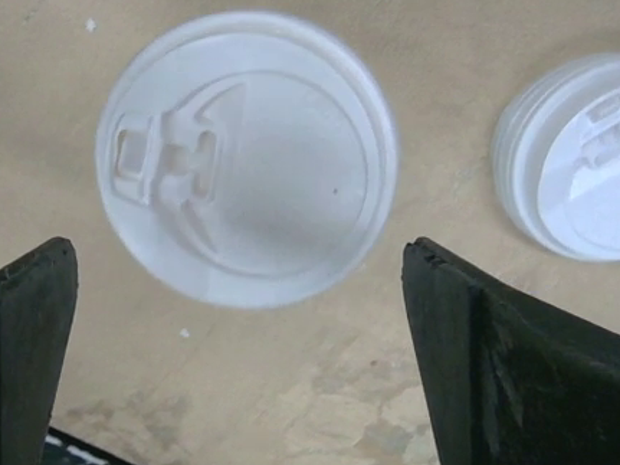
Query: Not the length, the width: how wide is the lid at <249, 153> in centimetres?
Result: The lid at <249, 153> is roughly 8.4 centimeters across.
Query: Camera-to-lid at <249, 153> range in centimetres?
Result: The lid at <249, 153> is at a depth of 17.7 centimeters.
